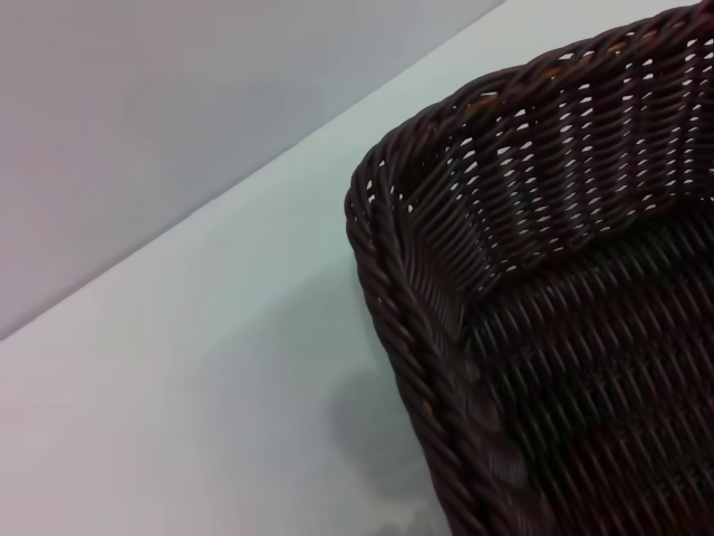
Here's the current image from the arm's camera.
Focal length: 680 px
Q: please estimate depth for the table seen at (x=202, y=379)
Reply in plain English.
A: I'd say 42.8 cm.
Q: what depth is point (x=106, y=190) at
Reply in plain English.
A: Its depth is about 42.6 cm.
Q: What's farther from the viewpoint: point (x=334, y=246) or point (x=676, y=348)? Reply in plain English.
A: That's point (x=334, y=246).
Q: Please estimate how far the table seen at (x=202, y=379) lies from point (x=334, y=246). Reply in plain English.
A: They're about 12.0 cm apart.
Q: Estimate, in the real 3D scene, the distance from point (x=447, y=76) to point (x=478, y=49). Reply in plain English.
A: Roughly 2.9 cm in a straight line.
Q: I'd like the distance from the camera to point (x=478, y=49). Reply in plain English.
A: That's 48.2 cm.
Q: Estimate the camera's range to point (x=447, y=76). Reply in plain English.
A: I'd say 47.9 cm.
Q: Which is the more faraway one, point (x=324, y=500) or point (x=90, y=380)? Reply in plain English.
A: Point (x=90, y=380), I'd say.
